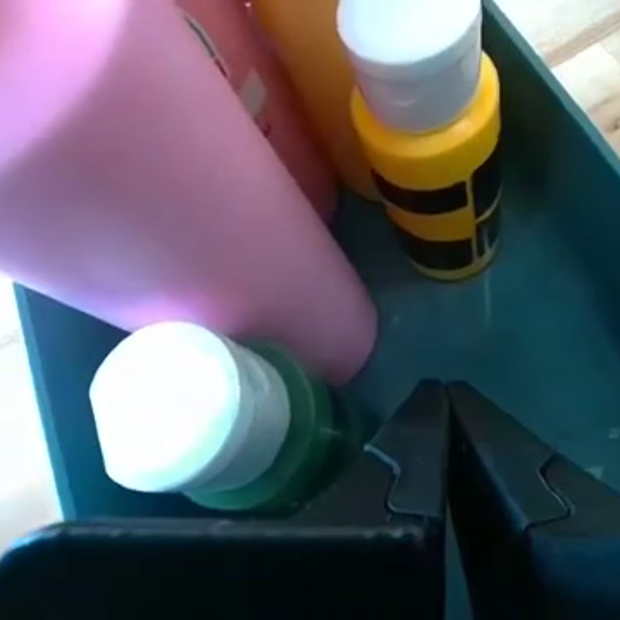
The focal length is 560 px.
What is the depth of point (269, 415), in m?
0.097
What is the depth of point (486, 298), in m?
0.185
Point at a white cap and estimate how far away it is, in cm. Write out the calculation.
Position in the image: (186, 393)
Opposite edges: (93, 407), (288, 407)
Apparent size = 288 - 93 = 195 px
True size: about 3.2 cm
Depth = focal length * true size / apparent size = 560 * 3.2 / 195 = 9.2 cm
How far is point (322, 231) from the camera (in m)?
0.132
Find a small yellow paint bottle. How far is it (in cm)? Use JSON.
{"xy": [424, 102], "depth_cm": 10.8}
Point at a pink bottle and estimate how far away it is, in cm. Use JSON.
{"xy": [49, 143], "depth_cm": 6.1}
